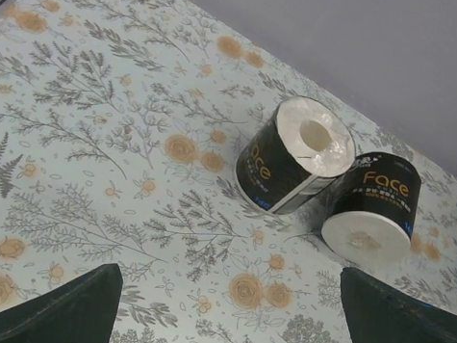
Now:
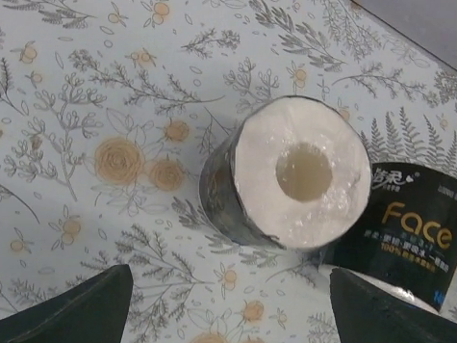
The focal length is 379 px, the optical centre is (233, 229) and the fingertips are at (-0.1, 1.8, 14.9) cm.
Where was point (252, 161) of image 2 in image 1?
[287, 124]
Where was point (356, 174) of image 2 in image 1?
[346, 138]
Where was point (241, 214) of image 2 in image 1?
[283, 152]
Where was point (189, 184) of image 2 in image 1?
[227, 170]
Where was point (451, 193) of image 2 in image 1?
[402, 165]
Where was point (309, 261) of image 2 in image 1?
[312, 232]
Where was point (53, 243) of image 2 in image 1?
[135, 194]
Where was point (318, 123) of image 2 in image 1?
[322, 110]
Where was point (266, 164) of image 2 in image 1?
[294, 127]
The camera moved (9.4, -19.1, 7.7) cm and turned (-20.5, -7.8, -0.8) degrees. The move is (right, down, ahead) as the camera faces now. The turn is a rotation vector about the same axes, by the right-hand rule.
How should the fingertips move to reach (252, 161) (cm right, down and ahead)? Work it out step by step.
In image 1: (287, 124)
Lens distortion: small
Without the rotation = (287, 124) rotated by (20.5, 7.8, 0.8) degrees = (361, -52)
Disparity in y = -52 - 161 = -213 px
Pixels from centre = -52 - 229 = -281 px
Depth = (focal length * move down - pixels from centre * move ahead) / disparity = (379 * (-19.1) - (-281) * 7.7) / (-213) = (-7238.9 - (-2163.7)) / (-213) = -5075.2 / (-213) = 23.8 cm
Right of the camera = (x - centre x) * depth / focal length = (252 - 233) * 23.8 / 379 = 1.2 cm
Down from the camera = (y - centre y) * depth / focal length = (161 - 229) * 23.8 / 379 = -4.3 cm
From the fingertips = (right, down, depth) - fingertips = (1.2, -4.3, 23.8) - (-0.1, 1.8, 14.9) = (1.3, -6.1, 8.9) cm
Would closing now pinch that exact spot? no
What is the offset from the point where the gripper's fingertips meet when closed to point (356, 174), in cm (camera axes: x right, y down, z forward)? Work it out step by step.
In image 1: (346, 138)
Lens distortion: small
Without the rotation = (346, 138) rotated by (20.5, 7.8, 0.8) degrees = (435, -36)
Disparity in y = -36 - 174 = -210 px
Pixels from centre = -36 - 229 = -265 px
Depth = (focal length * move down - pixels from centre * move ahead) / disparity = (379 * (-19.1) - (-265) * 7.7) / (-210) = (-7238.9 - (-2040.5)) / (-210) = -5198.4 / (-210) = 24.8 cm
Right of the camera = (x - centre x) * depth / focal length = (356 - 233) * 24.8 / 379 = 8.0 cm
Down from the camera = (y - centre y) * depth / focal length = (174 - 229) * 24.8 / 379 = -3.6 cm
From the fingertips = (right, down, depth) - fingertips = (8.0, -3.6, 24.8) - (-0.1, 1.8, 14.9) = (8.1, -5.4, 9.9) cm
Would closing now pinch that exact spot? no
